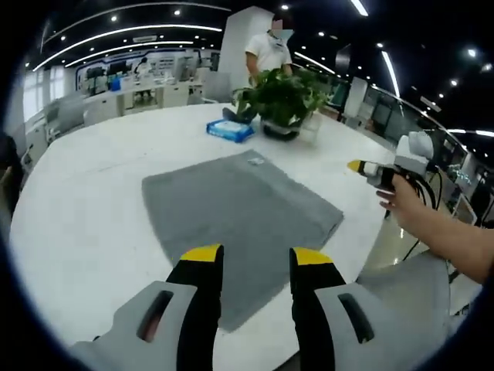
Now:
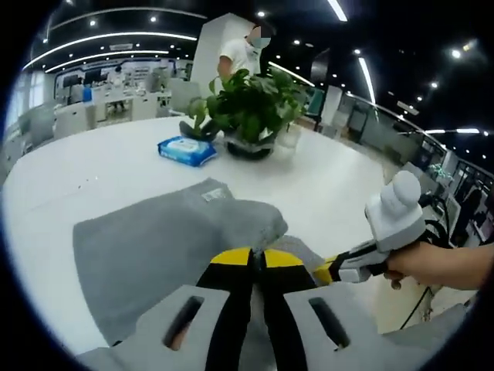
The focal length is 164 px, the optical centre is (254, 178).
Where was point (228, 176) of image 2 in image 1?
[265, 150]
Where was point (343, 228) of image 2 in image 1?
[352, 194]
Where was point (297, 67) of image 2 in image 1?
[323, 58]
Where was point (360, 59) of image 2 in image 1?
[383, 52]
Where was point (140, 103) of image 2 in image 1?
[171, 91]
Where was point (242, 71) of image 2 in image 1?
[275, 69]
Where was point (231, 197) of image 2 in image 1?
[270, 164]
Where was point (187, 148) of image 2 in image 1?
[232, 128]
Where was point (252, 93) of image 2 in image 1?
[284, 88]
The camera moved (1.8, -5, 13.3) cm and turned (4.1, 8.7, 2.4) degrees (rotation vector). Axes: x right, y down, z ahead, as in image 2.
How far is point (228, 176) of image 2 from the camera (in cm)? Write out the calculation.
Match in image 1: (265, 150)
Lens distortion: small
Without the rotation = (265, 150) rotated by (-4.1, -8.7, -2.4) degrees = (239, 162)
Shift in y = 162 - 176 = -14 px
Pixels from centre = 162 - 178 = -16 px
Depth = (focal length * move down - pixels from centre * move ahead) / shift = (164 * (-5) - (-16) * 13.3) / (-14) = (-820 - (-212.8)) / (-14) = -607.2 / (-14) = 43.4 cm
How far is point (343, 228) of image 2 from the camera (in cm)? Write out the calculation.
Match in image 1: (352, 194)
Lens distortion: too large to triangulate
Depth ~ 34.1 cm
